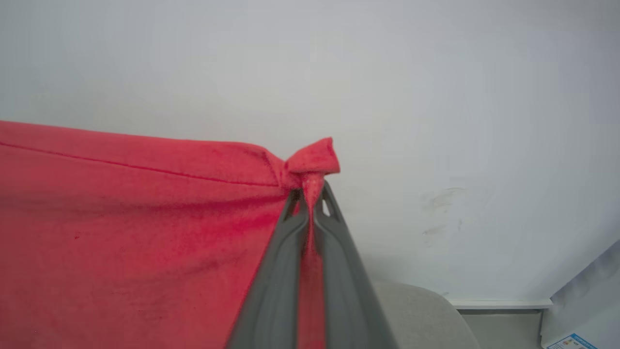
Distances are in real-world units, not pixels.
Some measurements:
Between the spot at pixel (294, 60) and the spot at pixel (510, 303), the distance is 0.92 m.
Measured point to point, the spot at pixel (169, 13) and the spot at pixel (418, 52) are 0.35 m apart.
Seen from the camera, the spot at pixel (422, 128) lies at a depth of 0.40 m.
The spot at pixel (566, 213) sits 0.50 m from the camera.
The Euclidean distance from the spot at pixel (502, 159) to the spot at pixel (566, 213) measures 0.26 m.
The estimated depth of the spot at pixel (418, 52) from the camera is 0.33 m.
